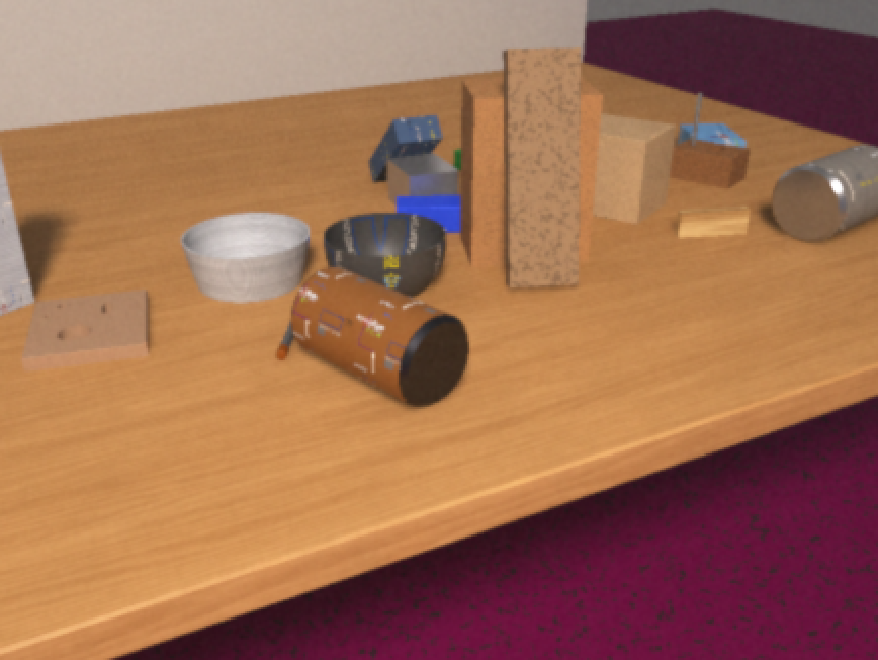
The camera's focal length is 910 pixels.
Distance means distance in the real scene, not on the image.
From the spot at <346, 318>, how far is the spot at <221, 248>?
263 mm

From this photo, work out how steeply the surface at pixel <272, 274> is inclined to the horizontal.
78°

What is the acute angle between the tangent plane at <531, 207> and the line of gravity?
15°

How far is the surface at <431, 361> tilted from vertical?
0°

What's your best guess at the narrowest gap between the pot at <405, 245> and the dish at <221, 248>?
14 mm

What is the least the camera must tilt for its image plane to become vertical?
27°

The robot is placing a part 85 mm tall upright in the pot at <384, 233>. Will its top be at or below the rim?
No

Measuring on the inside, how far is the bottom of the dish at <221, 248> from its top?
40 mm

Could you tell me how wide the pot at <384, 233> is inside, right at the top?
103 mm

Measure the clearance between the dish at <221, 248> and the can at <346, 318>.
91 mm

